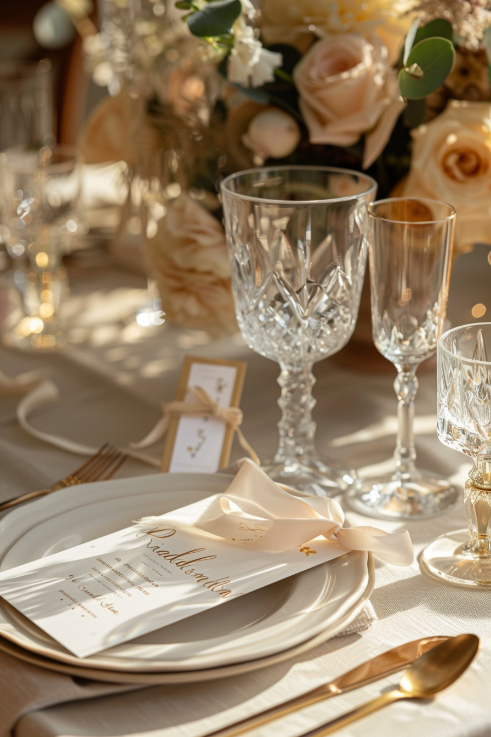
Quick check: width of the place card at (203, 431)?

4.3 cm

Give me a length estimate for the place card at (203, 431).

7.6 cm

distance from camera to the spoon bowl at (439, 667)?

62.7 cm

